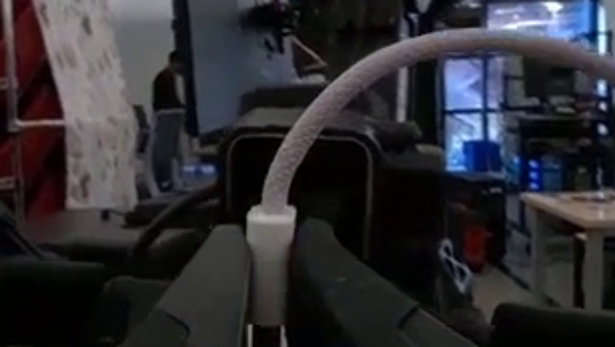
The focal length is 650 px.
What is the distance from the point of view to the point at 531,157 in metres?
4.425

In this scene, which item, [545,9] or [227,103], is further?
[545,9]

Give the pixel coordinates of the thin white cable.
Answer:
(497, 45)

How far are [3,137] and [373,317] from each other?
2.079 meters

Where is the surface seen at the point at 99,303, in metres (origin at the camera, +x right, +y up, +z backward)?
(-0.058, -0.036, -0.175)

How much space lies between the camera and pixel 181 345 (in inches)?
2.55

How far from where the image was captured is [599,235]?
7.869 feet

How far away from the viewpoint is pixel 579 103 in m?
4.465

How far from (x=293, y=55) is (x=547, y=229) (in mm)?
2102

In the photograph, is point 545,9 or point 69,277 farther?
point 545,9

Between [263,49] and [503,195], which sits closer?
[263,49]

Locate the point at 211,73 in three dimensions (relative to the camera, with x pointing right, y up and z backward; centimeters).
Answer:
(-13.0, 13.3, -84.8)

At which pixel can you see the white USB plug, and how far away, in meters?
(273,257), 0.095 meters

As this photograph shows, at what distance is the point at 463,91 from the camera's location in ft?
16.512

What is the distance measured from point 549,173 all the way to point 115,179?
2.942 meters

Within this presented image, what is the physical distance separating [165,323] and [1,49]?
2106 mm

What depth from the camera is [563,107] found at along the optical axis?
453.8 centimetres

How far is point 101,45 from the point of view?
2.456 meters

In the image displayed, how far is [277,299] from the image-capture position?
93mm
